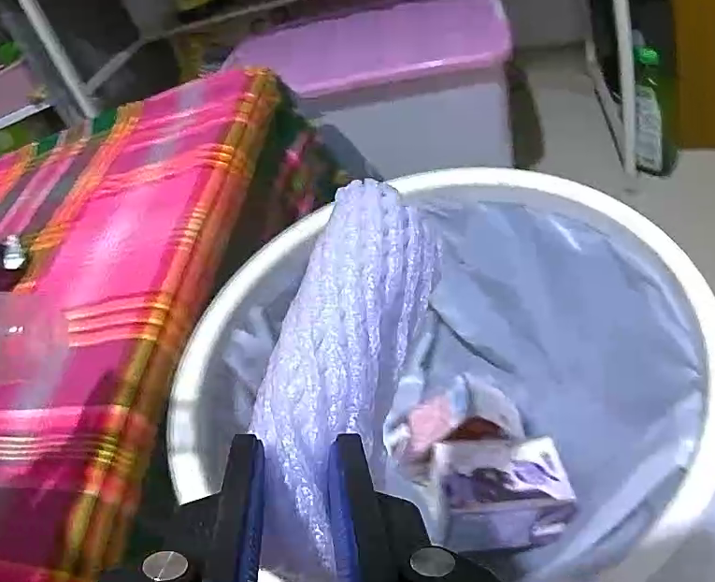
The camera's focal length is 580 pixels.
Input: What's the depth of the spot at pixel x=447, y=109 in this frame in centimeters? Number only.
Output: 86.2
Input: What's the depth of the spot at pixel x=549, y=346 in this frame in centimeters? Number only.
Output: 32.4
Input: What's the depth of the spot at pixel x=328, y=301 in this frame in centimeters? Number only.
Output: 14.1
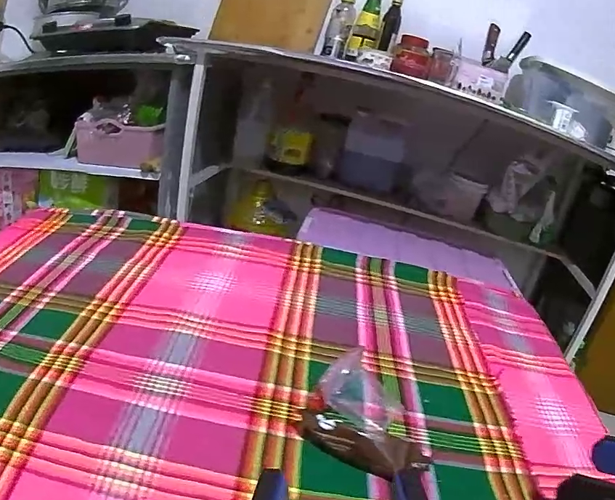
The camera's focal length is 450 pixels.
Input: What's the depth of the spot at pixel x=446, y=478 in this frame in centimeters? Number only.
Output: 21.4
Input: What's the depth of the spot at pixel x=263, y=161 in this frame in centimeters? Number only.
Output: 124.0
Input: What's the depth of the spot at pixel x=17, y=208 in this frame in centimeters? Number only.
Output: 110.1
